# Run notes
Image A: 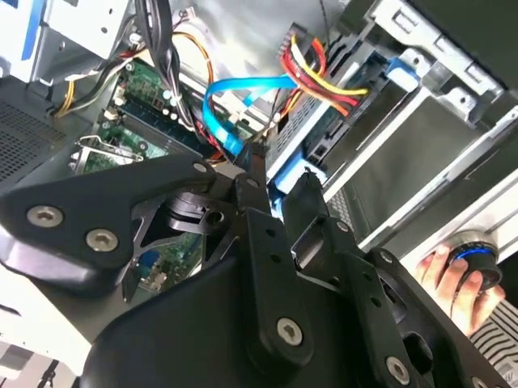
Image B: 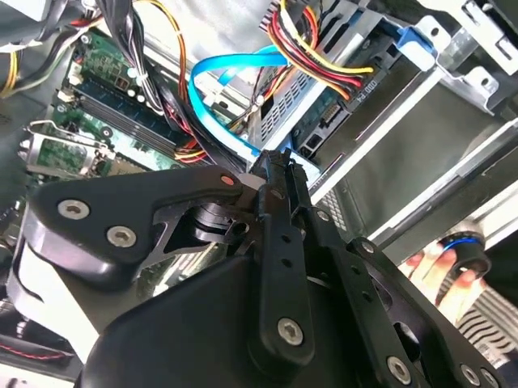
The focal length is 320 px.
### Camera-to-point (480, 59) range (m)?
0.142 meters

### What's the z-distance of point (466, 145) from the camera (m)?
0.185 meters

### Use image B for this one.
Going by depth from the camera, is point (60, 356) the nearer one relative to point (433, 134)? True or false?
false

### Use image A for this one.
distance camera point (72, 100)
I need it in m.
0.327 meters

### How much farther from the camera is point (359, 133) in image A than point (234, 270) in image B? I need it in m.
0.112 meters

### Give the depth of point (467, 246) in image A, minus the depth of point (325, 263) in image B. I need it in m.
0.307 meters

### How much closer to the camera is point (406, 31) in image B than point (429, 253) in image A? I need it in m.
0.301 meters

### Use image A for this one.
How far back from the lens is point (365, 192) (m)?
0.295 meters

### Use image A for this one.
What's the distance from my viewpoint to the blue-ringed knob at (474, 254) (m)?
0.398 meters

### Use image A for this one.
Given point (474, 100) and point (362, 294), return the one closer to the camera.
point (362, 294)

